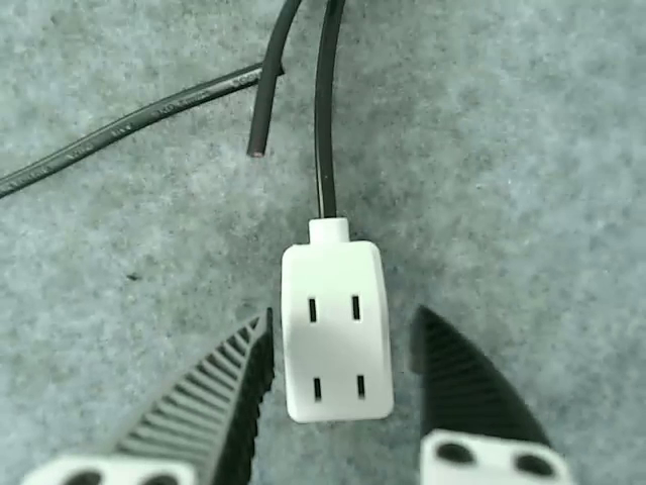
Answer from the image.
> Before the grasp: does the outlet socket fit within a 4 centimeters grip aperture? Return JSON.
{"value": true}
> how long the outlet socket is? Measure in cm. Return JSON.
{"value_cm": 5.7}
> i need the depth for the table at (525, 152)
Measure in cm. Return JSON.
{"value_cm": 15.2}
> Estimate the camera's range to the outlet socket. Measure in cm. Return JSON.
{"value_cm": 12.7}
